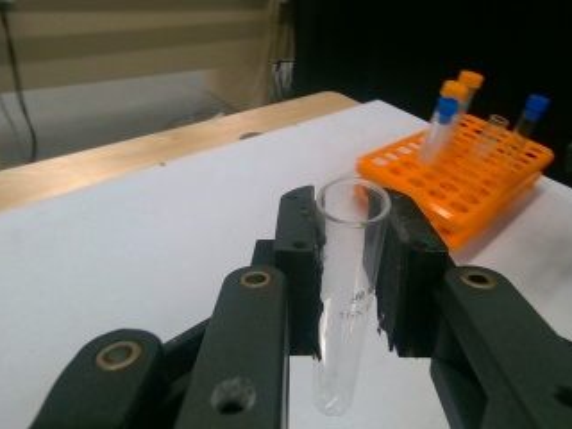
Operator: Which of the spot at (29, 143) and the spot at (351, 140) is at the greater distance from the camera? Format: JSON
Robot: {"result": "spot at (29, 143)"}
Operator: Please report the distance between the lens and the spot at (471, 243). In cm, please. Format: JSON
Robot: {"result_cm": 37.1}
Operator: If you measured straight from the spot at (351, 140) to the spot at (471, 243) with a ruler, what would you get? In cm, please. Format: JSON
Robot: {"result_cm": 21.7}
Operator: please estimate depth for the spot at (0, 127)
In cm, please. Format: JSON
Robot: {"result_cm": 136.9}
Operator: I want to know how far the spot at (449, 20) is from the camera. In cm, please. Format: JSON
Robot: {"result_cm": 110.2}
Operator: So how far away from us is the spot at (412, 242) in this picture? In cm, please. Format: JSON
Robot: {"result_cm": 7.8}
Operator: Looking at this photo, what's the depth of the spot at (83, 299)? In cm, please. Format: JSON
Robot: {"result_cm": 27.5}
